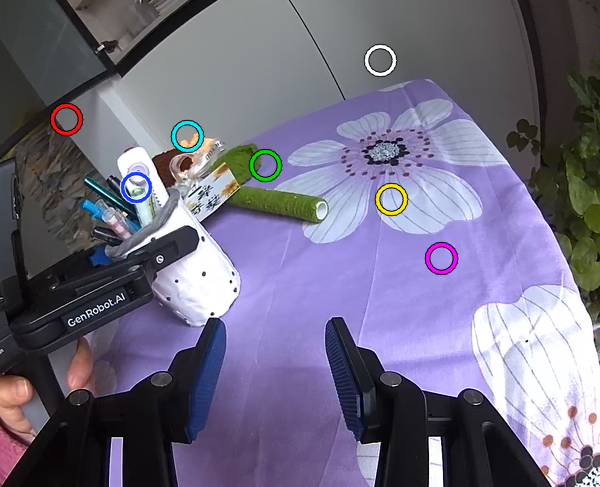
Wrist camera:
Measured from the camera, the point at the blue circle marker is 16.7 cm away.
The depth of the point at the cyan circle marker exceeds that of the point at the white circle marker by 19.2 cm.
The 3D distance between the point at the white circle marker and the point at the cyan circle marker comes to 55.0 cm.
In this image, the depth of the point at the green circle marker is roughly 39.1 cm.
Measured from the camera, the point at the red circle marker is 61.1 cm away.
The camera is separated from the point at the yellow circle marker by 22.8 cm.
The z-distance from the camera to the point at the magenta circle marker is 16.9 cm.
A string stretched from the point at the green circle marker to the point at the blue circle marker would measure 24.3 cm.
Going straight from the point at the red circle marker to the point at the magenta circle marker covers 100.6 cm.
